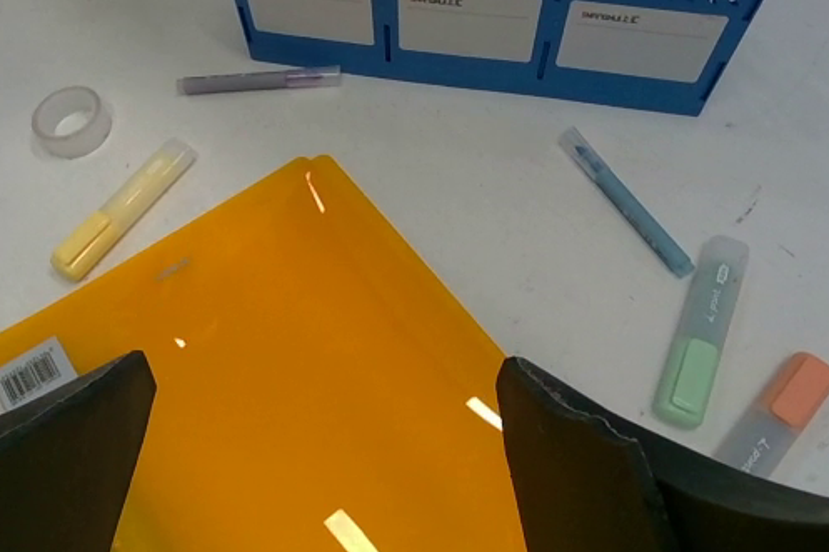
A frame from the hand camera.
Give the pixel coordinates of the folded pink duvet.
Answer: not in frame
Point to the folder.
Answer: (x=302, y=392)
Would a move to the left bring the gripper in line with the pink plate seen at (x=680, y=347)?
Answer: not visible
